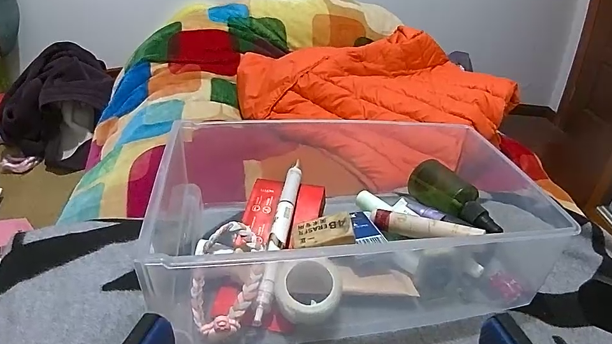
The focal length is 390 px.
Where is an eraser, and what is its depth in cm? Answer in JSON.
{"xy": [324, 231], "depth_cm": 25.4}
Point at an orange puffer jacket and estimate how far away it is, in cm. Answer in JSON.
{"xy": [372, 78], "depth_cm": 65.8}
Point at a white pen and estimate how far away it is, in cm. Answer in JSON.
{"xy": [282, 205], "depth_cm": 27.3}
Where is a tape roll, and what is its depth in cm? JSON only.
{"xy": [308, 291], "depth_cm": 19.1}
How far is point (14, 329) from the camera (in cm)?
18.7
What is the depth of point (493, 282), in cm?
22.5
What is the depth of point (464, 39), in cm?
189.4
